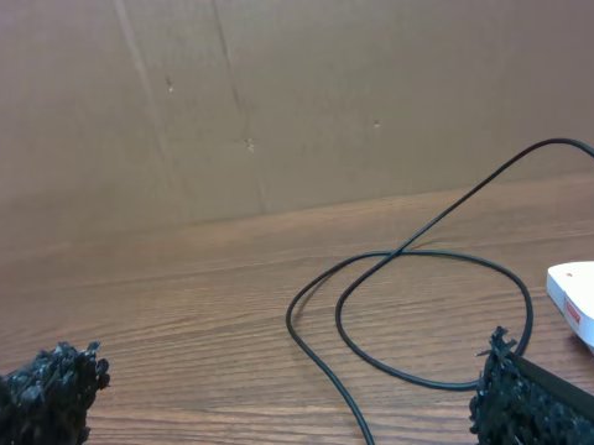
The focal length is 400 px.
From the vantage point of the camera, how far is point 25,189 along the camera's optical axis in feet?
2.336

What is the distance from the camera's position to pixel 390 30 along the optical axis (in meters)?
0.522

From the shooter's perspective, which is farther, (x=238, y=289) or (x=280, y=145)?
(x=280, y=145)

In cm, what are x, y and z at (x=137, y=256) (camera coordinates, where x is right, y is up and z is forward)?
(-24.7, -5.3, 62.0)

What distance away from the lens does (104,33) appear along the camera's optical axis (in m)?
0.578

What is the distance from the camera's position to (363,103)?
567mm

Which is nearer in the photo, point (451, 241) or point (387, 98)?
point (451, 241)

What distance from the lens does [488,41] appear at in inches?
20.16

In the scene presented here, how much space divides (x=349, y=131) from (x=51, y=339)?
0.469 meters

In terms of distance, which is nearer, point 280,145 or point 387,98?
point 387,98

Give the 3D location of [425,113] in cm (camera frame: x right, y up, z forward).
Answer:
(17.8, 15.2, 55.9)

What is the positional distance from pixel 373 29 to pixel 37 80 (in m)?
0.521

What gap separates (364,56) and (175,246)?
393mm

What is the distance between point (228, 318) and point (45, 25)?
1.716 ft

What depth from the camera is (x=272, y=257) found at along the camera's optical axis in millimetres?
525

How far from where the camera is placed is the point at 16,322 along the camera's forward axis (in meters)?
0.514

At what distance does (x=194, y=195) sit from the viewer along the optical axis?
26.28 inches

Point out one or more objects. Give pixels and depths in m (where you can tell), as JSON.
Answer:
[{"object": "brown cardboard wall", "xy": [270, 99], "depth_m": 0.583}, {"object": "cable", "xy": [391, 257]}]
